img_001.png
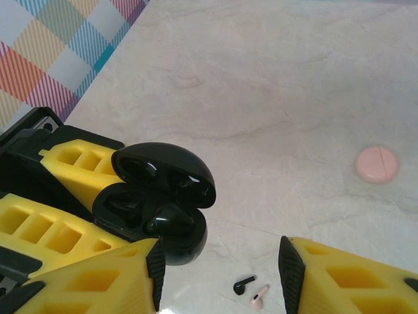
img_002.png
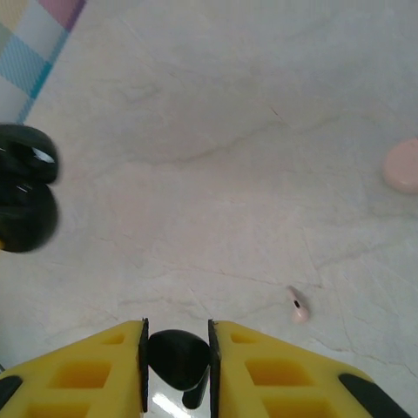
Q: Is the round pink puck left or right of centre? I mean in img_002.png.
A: right
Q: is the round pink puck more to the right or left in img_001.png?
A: right
